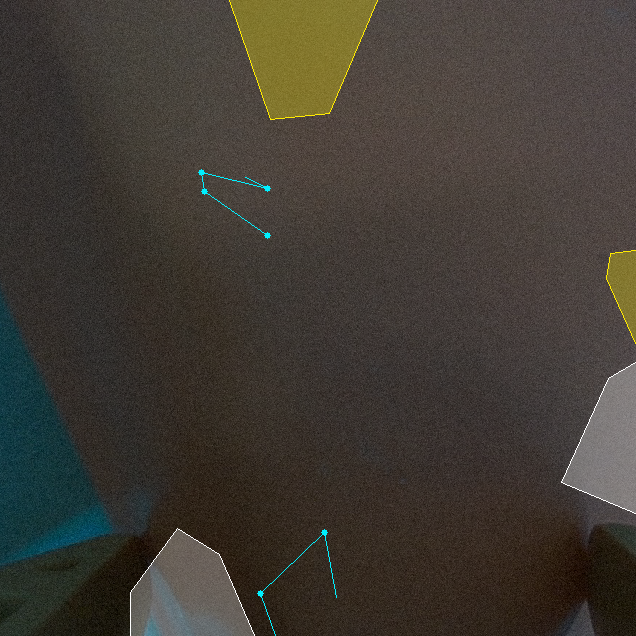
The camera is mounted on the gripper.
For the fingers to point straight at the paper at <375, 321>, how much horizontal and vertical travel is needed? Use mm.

right by 3, up by 33

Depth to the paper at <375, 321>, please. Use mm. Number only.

98

